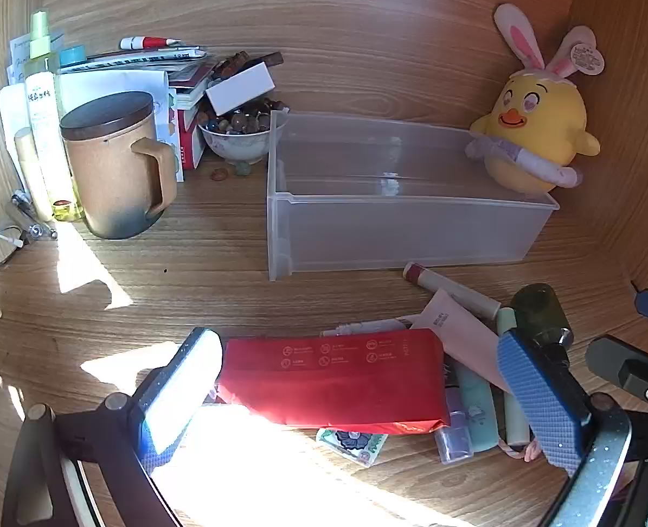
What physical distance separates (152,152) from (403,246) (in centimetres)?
20.9

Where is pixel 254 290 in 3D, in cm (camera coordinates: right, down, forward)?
(-5.3, 2.1, 25.0)

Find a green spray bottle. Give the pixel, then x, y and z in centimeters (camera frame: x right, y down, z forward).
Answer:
(541, 311), at (15.7, 3.9, 20.3)

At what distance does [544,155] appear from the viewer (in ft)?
1.058

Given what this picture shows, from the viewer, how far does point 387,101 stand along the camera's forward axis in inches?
16.51

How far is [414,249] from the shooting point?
0.863ft

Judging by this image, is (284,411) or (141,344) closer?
(284,411)

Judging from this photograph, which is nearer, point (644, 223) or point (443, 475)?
point (443, 475)

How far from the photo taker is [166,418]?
7.4 cm

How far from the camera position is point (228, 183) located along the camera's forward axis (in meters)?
0.352

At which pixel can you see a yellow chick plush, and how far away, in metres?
[539,129], 0.318 metres

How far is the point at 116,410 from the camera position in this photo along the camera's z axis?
6.8cm

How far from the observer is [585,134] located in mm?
278

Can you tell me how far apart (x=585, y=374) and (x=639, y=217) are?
242 mm

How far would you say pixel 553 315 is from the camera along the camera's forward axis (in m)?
0.197

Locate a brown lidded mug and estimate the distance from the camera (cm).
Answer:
(116, 167), 22.1 cm

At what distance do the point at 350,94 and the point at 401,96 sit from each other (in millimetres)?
75

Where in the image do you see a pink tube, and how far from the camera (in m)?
[460, 328], 0.191 m

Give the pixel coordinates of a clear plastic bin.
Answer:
(403, 233)

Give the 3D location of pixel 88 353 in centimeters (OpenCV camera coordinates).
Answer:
(-17.0, 6.7, 18.8)

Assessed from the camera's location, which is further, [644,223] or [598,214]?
[598,214]

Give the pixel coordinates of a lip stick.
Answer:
(449,287)

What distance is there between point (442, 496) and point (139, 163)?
314mm
